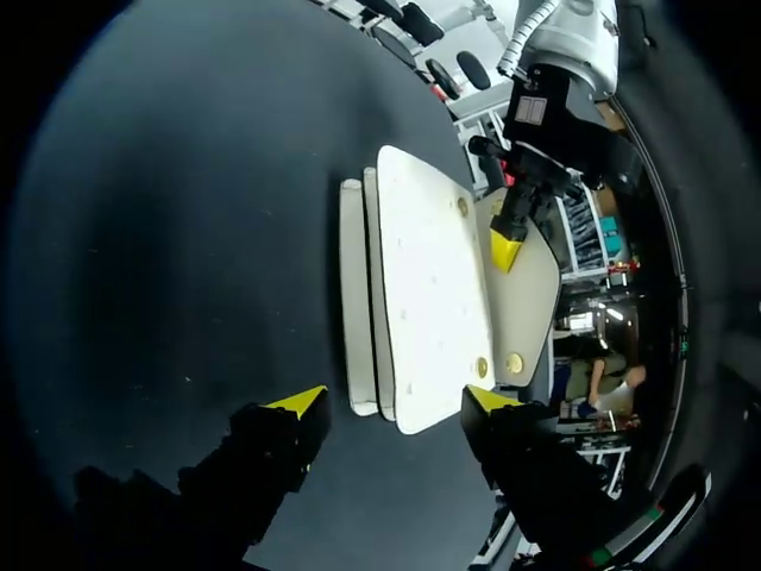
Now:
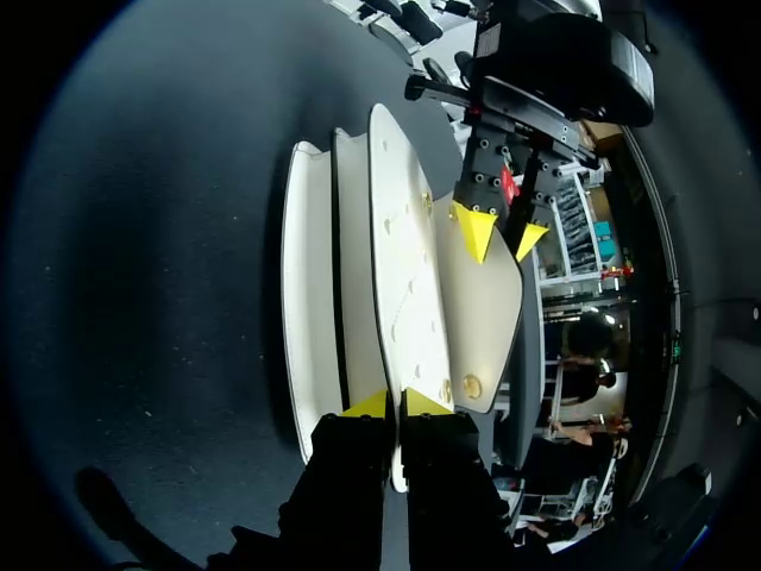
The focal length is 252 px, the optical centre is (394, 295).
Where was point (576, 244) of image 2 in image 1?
[582, 240]
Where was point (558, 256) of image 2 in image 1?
[565, 252]
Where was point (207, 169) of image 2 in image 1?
[243, 171]
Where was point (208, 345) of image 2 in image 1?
[247, 319]
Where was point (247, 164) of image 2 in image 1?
[277, 167]
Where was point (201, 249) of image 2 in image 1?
[241, 238]
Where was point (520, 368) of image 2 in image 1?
hidden
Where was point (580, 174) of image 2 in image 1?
hidden
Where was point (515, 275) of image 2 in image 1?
moved
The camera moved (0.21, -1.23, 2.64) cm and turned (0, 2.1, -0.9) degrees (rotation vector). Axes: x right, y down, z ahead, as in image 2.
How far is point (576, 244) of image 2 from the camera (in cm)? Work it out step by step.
Same point in image 1: (582, 240)
Lens distortion: too large to triangulate
Depth ≈ 202.9 cm
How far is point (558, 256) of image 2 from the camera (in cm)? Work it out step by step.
Same point in image 1: (565, 252)
Lens distortion: too large to triangulate
Depth ≈ 224.6 cm
